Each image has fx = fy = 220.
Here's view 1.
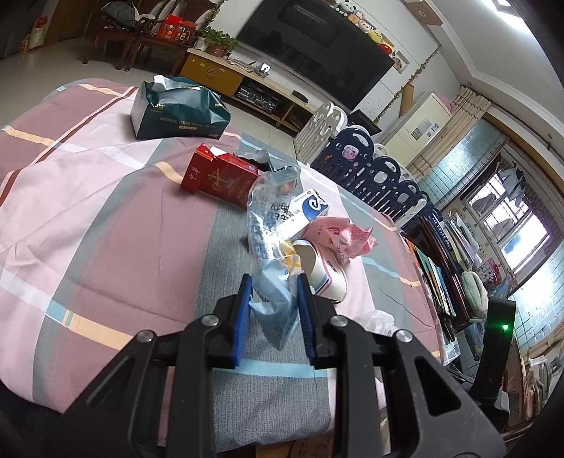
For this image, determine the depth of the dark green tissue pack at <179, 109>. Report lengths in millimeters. 266
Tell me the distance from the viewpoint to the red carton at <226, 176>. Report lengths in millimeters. 259
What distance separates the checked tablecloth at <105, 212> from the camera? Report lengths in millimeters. 167
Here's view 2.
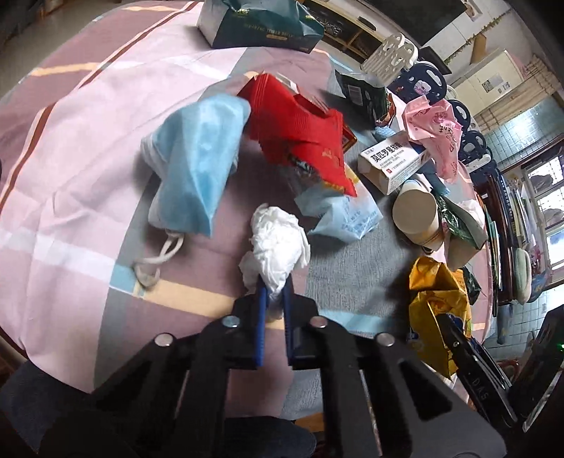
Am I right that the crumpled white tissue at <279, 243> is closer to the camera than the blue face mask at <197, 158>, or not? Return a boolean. False
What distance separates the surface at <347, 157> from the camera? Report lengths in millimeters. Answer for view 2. 206
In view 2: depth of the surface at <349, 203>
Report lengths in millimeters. 139
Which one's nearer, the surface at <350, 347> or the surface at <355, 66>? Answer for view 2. surface at <350, 347>
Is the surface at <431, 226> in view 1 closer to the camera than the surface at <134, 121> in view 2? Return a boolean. False
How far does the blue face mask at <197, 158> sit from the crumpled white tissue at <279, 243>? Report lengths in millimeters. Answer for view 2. 58
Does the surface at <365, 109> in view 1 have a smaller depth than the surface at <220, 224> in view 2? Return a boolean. False
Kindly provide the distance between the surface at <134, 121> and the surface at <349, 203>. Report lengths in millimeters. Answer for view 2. 168
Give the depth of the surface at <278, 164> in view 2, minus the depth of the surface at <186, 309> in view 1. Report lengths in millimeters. -33
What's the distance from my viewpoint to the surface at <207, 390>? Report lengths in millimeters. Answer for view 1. 45
